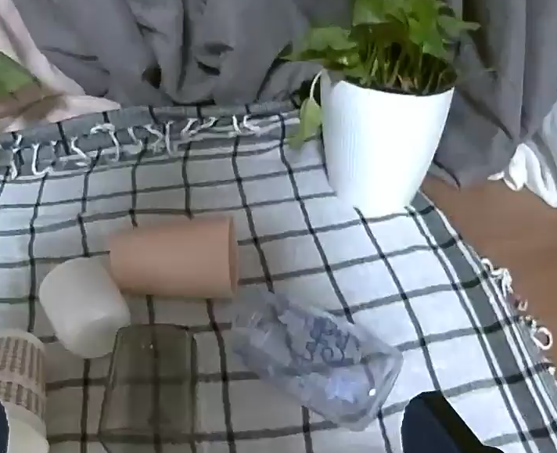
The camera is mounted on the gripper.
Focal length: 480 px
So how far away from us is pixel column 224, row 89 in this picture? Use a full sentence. Relative to the camera, pixel column 224, row 89 sits at a depth of 23.2in.
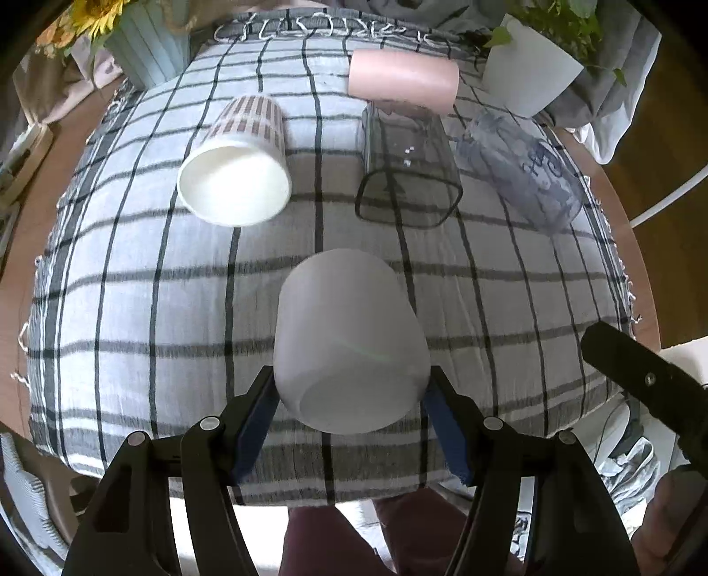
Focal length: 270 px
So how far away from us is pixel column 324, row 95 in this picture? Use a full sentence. Relative to the camera, pixel column 324, row 95 sits at a depth of 9.1in.
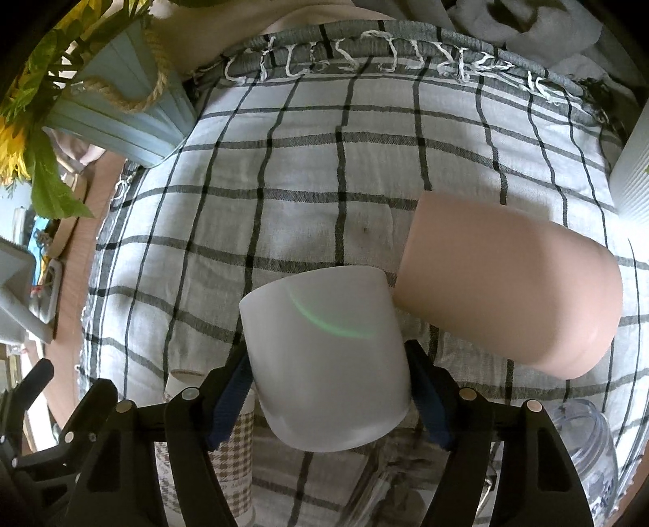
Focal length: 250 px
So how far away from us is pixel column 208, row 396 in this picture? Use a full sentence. Relative to the camera, pixel column 208, row 396 sits at a depth of 2.8in.
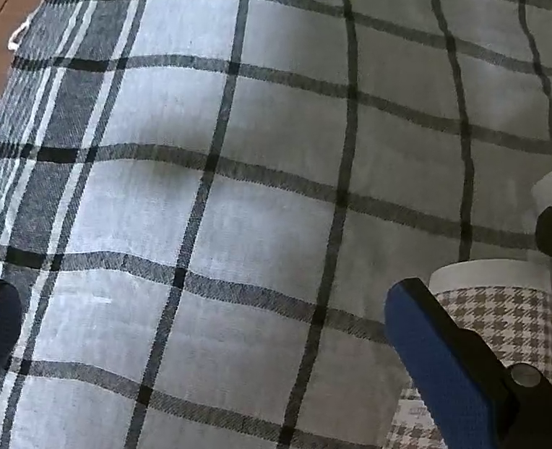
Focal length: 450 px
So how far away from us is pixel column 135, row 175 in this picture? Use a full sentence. Relative to the camera, pixel column 135, row 175 sits at a depth of 7.7in.
